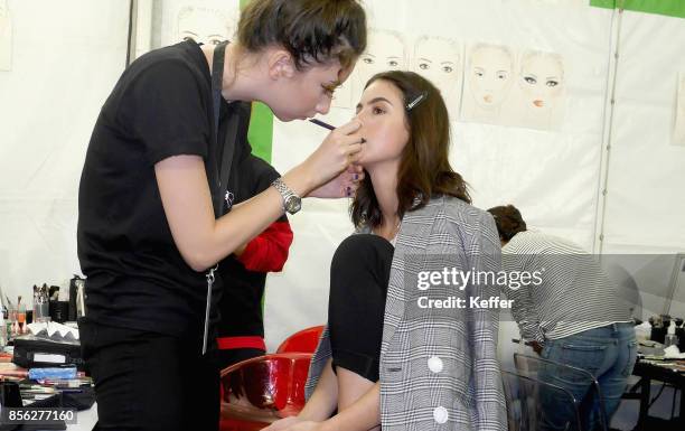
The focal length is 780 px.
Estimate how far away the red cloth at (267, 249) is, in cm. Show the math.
Opposite edges: (241, 264), (290, 225)
Actual size ≈ 17.7 cm
Size in the image = √((290 − 241)² + (264 − 225)²) = 63 px
Depth = focal length × actual size / size in the image = 780 × 17.7 / 63 = 219.1 cm
